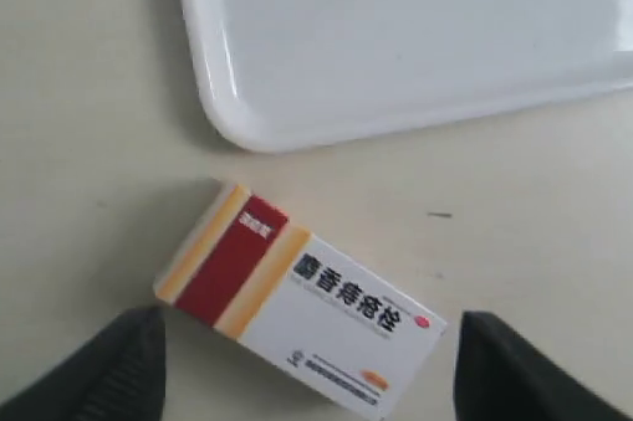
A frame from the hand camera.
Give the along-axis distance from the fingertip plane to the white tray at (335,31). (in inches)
Close to 7.7 in.
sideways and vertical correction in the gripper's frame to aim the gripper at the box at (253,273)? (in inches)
Move the gripper 1.1 in left and 2.1 in down.
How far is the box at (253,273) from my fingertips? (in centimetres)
approx 14.3 cm
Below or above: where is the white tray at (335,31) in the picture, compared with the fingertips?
In the picture, the white tray at (335,31) is above the fingertips.
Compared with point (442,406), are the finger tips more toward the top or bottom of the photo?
The finger tips are nearer the top of the photo than point (442,406).
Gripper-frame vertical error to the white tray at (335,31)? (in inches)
The gripper should go 1.6 in up.
